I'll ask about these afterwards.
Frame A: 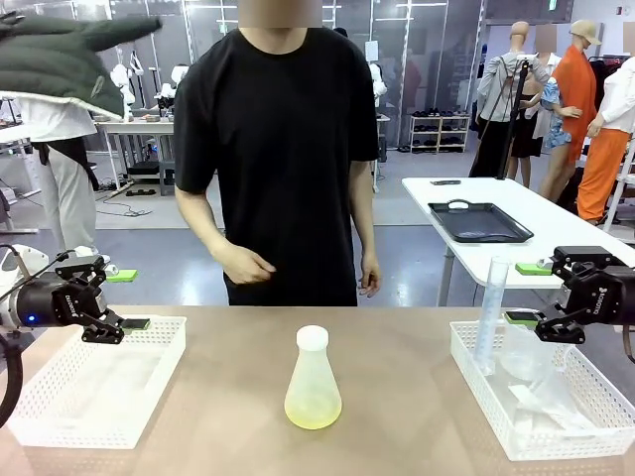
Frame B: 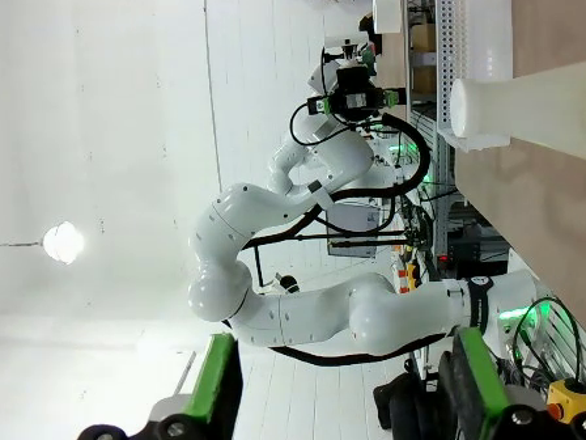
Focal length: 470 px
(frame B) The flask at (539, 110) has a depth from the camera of 1 foot.
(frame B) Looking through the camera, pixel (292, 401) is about 11 feet away.
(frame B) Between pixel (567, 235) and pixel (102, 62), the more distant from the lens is pixel (102, 62).
